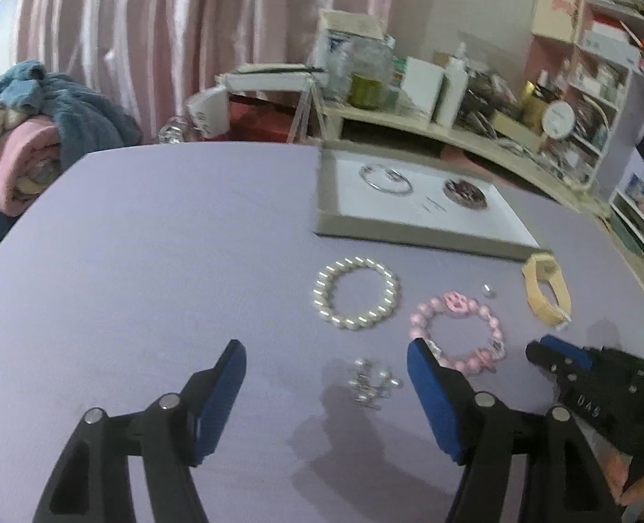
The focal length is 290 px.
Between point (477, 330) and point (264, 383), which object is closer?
point (264, 383)

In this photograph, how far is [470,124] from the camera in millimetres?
826

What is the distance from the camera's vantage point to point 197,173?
0.331 m

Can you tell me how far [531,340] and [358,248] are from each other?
187mm

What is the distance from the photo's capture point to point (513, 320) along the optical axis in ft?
0.712

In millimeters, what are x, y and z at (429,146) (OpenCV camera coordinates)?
(325, -354, 778)

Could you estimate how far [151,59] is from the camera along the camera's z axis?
674 mm

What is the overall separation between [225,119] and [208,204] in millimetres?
410

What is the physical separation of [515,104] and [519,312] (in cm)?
113.2

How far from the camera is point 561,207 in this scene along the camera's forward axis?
0.467 meters

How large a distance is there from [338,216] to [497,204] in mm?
298

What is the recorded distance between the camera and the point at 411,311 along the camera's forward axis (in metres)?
0.213

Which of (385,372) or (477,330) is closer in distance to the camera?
(385,372)

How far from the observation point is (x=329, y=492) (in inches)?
4.54

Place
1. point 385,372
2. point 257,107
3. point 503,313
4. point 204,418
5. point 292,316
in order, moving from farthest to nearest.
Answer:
point 257,107 > point 503,313 > point 292,316 > point 385,372 > point 204,418

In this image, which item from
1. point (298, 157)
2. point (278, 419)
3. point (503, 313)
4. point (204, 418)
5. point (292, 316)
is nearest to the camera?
point (204, 418)

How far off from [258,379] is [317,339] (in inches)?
1.90

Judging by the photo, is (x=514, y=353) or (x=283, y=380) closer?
(x=283, y=380)

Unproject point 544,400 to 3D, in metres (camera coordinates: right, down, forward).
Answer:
(0.181, 0.111, 0.158)

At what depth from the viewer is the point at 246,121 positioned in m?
0.656

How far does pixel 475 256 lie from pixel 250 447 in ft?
0.897

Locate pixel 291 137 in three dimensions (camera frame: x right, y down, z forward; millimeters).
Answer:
(-76, -305, 651)

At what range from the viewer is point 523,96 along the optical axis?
853 mm
